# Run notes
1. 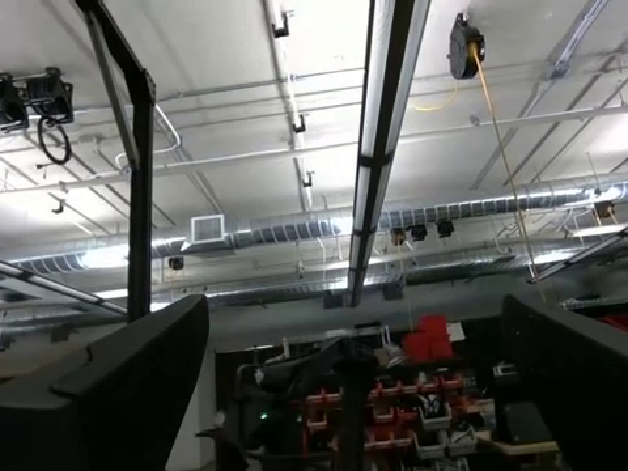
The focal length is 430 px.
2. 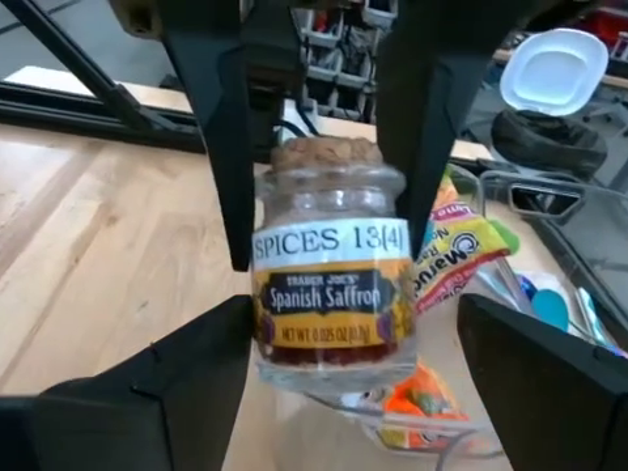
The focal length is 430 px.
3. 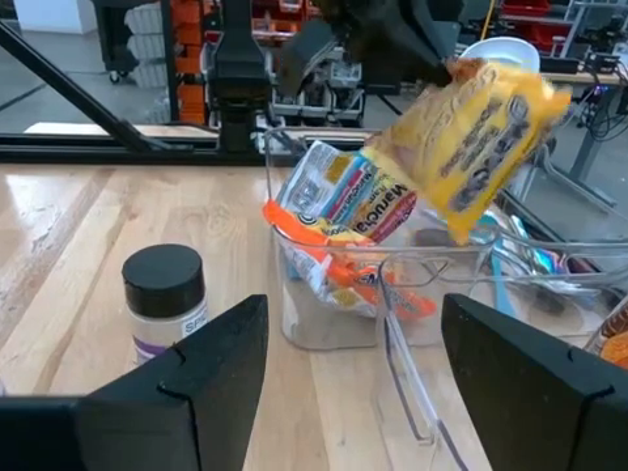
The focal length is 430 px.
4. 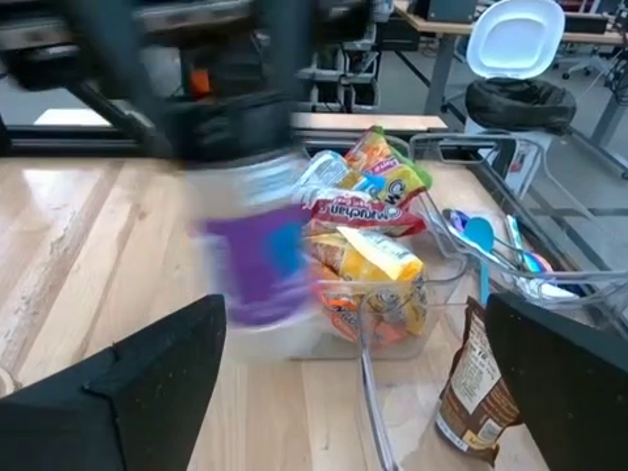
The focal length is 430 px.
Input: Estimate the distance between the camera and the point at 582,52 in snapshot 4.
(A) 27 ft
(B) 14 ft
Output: B
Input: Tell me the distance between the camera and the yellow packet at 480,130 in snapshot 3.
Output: 1 ft.
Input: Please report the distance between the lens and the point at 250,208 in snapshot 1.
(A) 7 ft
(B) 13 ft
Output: B
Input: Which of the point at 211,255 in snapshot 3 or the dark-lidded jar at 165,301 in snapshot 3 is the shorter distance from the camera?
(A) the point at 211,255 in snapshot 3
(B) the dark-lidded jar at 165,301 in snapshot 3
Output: B
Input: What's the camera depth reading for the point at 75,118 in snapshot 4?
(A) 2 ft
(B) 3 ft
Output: A
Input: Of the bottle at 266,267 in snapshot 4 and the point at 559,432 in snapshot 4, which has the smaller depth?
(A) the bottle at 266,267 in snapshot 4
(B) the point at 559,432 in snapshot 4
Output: B
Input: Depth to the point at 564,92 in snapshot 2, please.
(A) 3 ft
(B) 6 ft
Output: B
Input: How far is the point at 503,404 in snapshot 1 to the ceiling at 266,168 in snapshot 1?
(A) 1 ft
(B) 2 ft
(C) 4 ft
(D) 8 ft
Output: D
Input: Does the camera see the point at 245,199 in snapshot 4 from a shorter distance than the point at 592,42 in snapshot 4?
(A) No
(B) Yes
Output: B
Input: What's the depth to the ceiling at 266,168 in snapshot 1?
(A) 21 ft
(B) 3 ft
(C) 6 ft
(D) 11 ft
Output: D
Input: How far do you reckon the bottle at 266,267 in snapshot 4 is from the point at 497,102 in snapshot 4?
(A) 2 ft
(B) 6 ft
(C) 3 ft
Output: B
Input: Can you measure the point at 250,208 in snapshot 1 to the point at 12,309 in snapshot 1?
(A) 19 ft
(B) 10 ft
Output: B
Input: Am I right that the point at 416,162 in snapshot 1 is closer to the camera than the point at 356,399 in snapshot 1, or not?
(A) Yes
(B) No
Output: B
